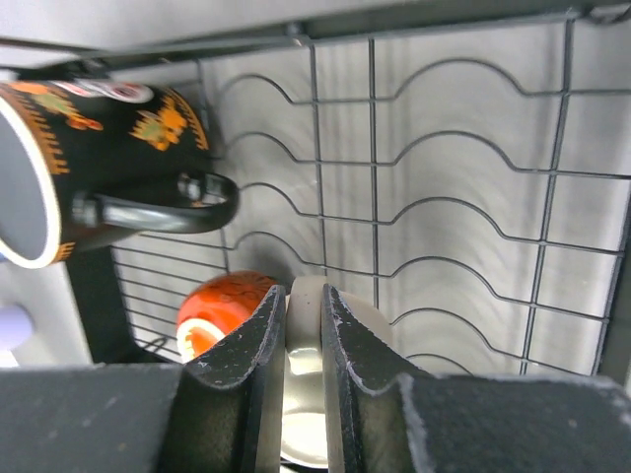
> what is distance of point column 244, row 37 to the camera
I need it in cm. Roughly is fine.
19 centimetres.
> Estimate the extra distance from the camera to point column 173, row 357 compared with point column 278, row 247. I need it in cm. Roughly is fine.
12 centimetres.
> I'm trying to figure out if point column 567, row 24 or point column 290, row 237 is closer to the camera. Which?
Point column 567, row 24.
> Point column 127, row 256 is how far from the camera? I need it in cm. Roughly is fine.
38 centimetres.
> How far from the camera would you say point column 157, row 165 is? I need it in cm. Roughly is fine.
24 centimetres.
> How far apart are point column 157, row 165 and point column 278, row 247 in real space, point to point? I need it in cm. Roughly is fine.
10 centimetres.
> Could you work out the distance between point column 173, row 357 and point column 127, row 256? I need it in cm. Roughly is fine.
11 centimetres.
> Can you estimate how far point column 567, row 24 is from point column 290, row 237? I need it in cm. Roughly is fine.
19 centimetres.
